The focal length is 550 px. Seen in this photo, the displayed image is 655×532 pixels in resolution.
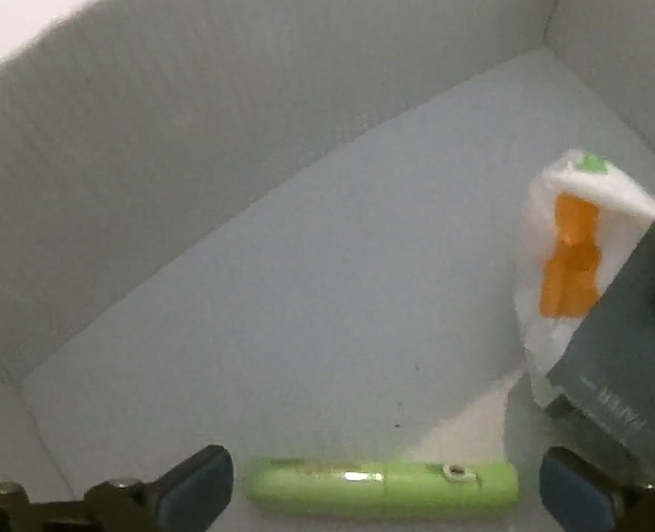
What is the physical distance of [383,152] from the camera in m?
0.197

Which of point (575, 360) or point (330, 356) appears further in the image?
point (330, 356)

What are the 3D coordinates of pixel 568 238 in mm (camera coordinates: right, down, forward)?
(62, -8, 133)

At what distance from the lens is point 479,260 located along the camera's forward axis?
0.178m

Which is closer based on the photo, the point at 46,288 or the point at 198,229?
the point at 46,288

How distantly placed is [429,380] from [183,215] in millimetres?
99

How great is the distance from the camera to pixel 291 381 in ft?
0.546

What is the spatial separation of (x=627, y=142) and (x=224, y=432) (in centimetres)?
18.8

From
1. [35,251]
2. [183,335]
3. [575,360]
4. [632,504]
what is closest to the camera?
[632,504]

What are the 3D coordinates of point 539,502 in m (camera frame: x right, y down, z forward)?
(0.064, 0.071, 0.147)

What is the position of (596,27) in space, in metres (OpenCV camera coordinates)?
(0.121, -0.116, 0.218)

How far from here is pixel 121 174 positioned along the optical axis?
0.154 metres

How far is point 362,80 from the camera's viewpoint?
0.187 m

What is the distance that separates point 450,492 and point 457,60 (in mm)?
159

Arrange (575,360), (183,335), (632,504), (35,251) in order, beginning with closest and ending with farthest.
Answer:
(632,504) < (575,360) < (35,251) < (183,335)

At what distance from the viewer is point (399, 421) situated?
6.26 inches

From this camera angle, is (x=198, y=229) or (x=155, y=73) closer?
(x=155, y=73)

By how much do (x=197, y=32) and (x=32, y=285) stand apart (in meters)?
0.092

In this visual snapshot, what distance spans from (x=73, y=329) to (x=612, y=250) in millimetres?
173

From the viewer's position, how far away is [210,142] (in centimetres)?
16.8

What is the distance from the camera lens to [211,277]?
0.182 m

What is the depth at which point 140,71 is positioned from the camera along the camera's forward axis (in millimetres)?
132

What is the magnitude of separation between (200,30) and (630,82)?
0.182 metres
